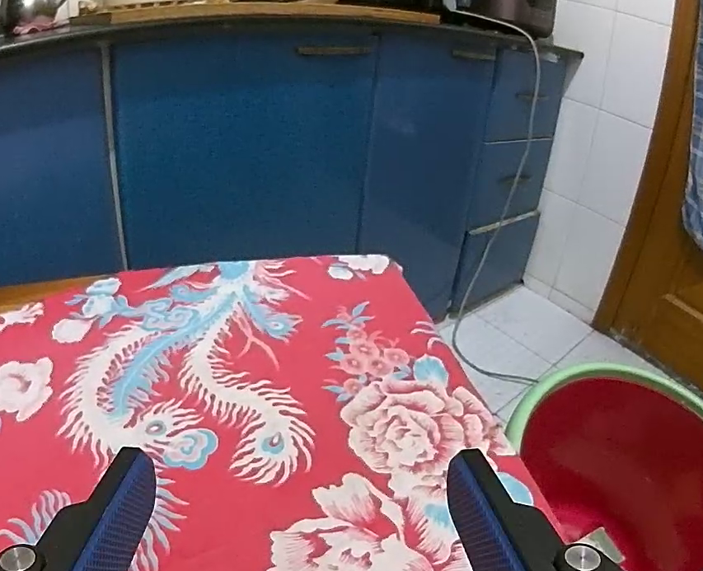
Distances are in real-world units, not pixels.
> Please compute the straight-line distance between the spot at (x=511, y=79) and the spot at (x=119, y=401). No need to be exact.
1.13 m
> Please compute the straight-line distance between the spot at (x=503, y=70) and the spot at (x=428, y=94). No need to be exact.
0.28 m
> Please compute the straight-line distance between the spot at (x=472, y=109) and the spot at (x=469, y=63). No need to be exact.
0.11 m
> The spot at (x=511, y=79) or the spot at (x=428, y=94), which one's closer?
the spot at (x=428, y=94)
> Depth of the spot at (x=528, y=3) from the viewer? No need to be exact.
1.08 m
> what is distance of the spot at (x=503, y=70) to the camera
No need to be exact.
1.10 m
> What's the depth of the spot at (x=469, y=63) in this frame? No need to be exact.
1.00 m
